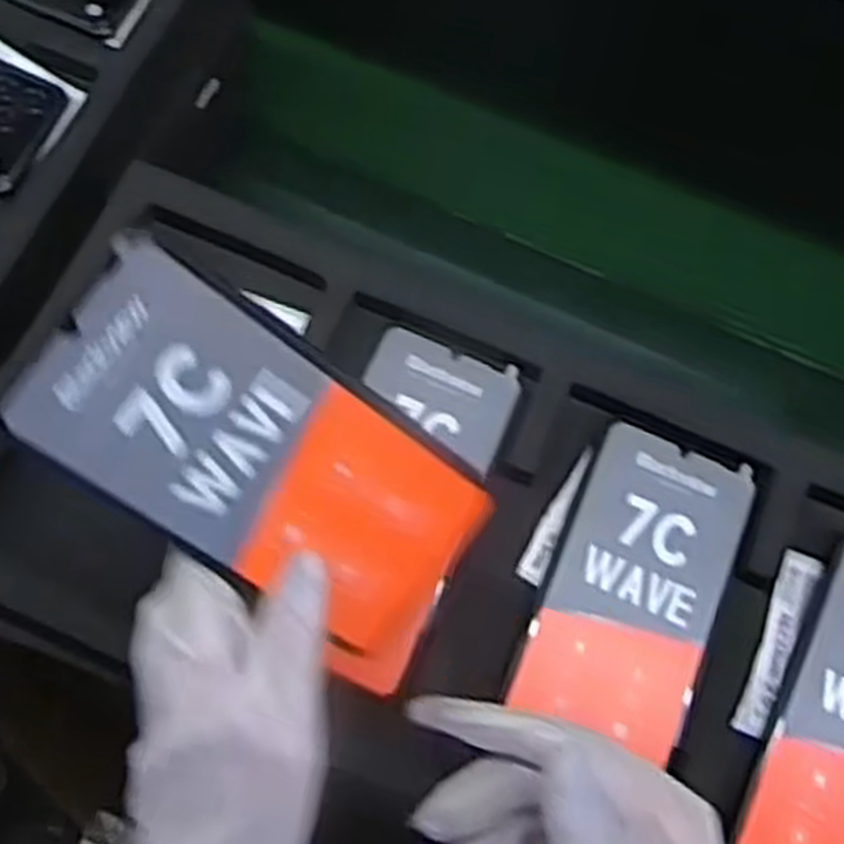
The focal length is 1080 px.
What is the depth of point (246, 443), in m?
0.352
